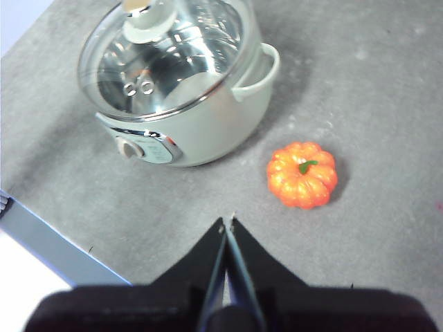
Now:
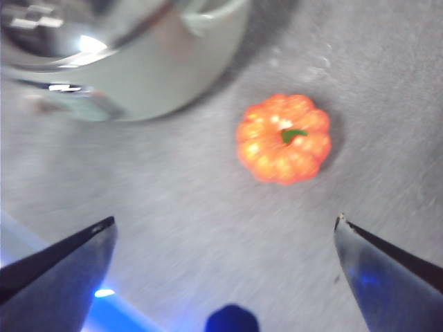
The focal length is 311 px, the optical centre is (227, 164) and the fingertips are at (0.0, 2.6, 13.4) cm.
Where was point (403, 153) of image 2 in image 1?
[395, 187]
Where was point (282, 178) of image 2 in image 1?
[301, 199]
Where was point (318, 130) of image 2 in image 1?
[326, 164]
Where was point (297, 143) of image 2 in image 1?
[311, 172]
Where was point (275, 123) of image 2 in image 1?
[294, 160]
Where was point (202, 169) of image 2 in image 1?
[238, 202]
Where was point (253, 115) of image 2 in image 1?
[277, 155]
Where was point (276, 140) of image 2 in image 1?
[295, 172]
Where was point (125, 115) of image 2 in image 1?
[184, 158]
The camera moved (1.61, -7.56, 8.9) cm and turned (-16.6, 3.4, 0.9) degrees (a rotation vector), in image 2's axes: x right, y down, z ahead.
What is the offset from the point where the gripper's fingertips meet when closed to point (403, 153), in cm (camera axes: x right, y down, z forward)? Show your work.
In image 1: (395, 187)
Lens distortion: small
Corrected for the turn = (395, 187) rotated by (16.6, -3.4, -0.9) degrees = (375, 94)
Shift in y = 94 - 153 = -59 px
Pixels from centre = 94 - 164 = -70 px
Depth = (focal length * move down - pixels from centre * move ahead) / shift = (311 * (-7.56) - (-70) * 8.9) / (-59) = (-2351.16 - (-623)) / (-59) = -1728.16 / (-59) = 29.3 cm
Right of the camera ~ 16.4 cm
Down from the camera ~ -1.0 cm
Offset = (right, down, depth) - fingertips = (16.4, -1.0, 29.3) - (0.0, 2.6, 13.4) = (16.4, -3.6, 15.9) cm
Would closing now pinch that exact spot? no
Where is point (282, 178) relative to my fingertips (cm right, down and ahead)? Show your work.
In image 1: (301, 199)
Lens distortion: small
Corrected for the turn = (301, 199) rotated by (16.6, -3.4, -0.9) degrees = (282, 107)
Shift in y = 107 - 178 = -71 px
Pixels from centre = 107 - 164 = -57 px
Depth = (focal length * move down - pixels from centre * move ahead) / shift = (311 * (-7.56) - (-57) * 8.9) / (-71) = (-2351.16 - (-507.3)) / (-71) = -1843.86 / (-71) = 26.0 cm
Right of the camera = (x - centre x) * depth / focal length = (282 - 227) * 26.0 / 311 = 4.6 cm
Down from the camera = (y - centre y) * depth / focal length = (178 - 164) * 26.0 / 311 = 1.2 cm
Offset = (right, down, depth) - fingertips = (4.6, 1.2, 26.0) - (0.0, 2.6, 13.4) = (4.6, -1.4, 12.6) cm
Would closing now pinch that exact spot? no
